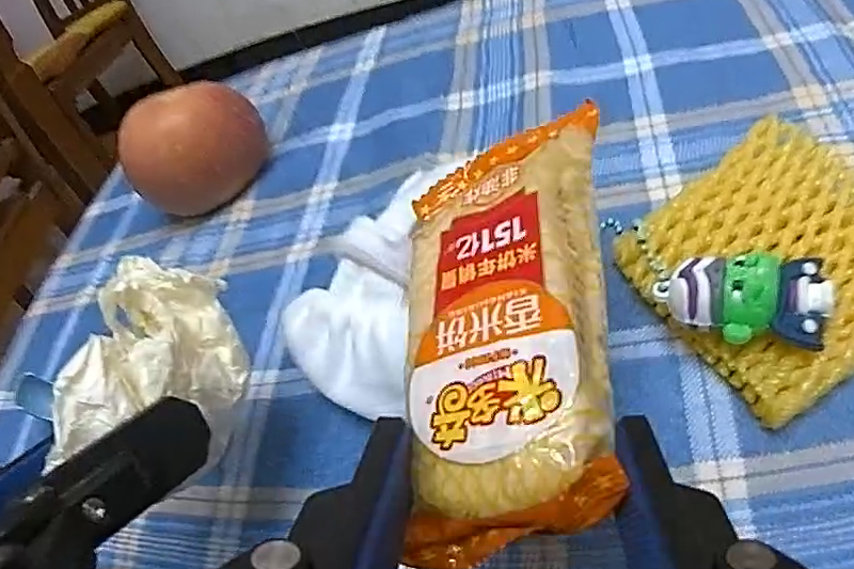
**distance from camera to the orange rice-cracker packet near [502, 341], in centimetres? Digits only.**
12.0

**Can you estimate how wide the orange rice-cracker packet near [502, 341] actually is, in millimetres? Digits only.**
39

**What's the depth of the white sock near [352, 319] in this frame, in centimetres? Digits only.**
18.3

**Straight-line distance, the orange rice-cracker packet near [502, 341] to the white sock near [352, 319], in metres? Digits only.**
0.076

